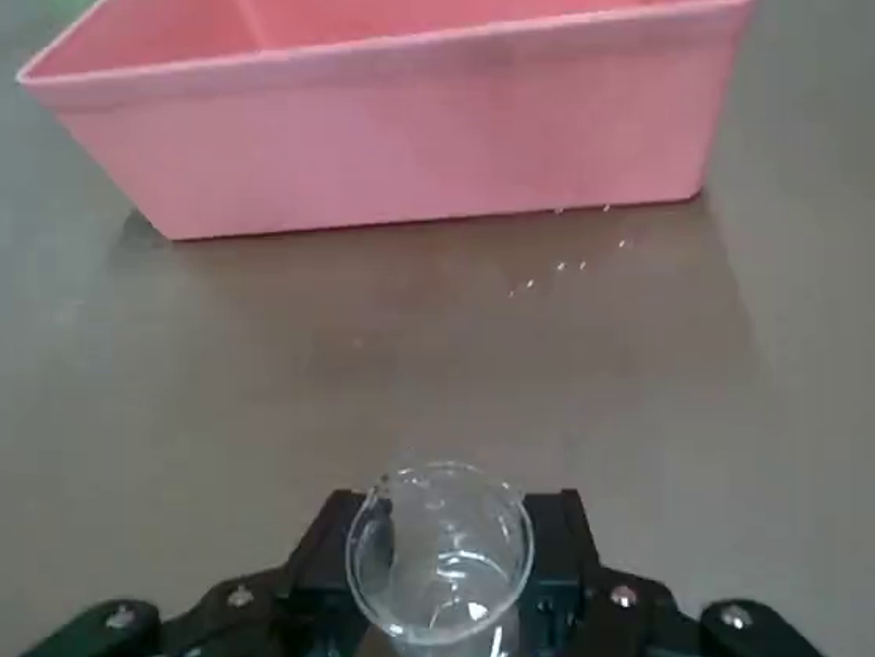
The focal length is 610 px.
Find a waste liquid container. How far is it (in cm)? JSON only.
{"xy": [428, 135], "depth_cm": 27.9}
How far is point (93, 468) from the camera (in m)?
0.252
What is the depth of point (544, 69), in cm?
25.1
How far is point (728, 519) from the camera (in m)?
0.205
